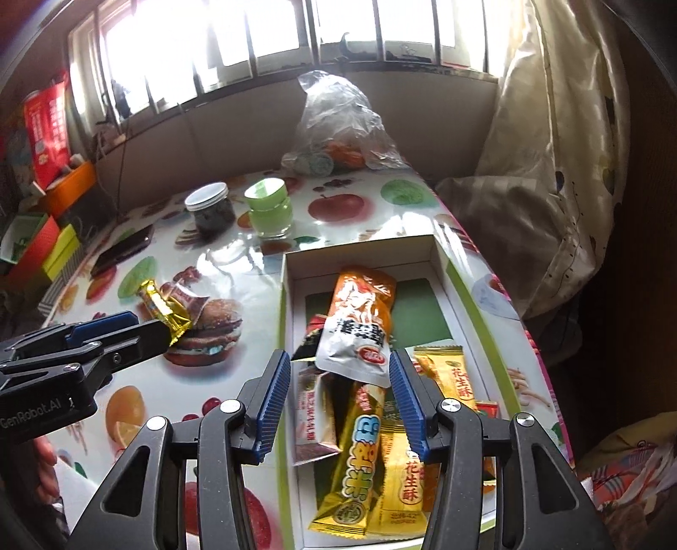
Operator: Pixel 158,426 and pixel 331,133: which is further from the camera?
a) pixel 331,133 b) pixel 158,426
Robot: a) pixel 331,133
Operator: Pixel 469,324 and pixel 183,237: which is further from the camera?
a) pixel 469,324 b) pixel 183,237
Robot: b) pixel 183,237
Operator: Pixel 478,162 and pixel 141,321: which is further from the camera?
a) pixel 141,321 b) pixel 478,162
Robot: b) pixel 478,162
Operator: What's the 3D distance pixel 285,194 to pixel 158,426?
a) 0.512 meters b) 0.881 meters c) 1.516 meters d) 0.297 meters
Robot: d) 0.297 meters
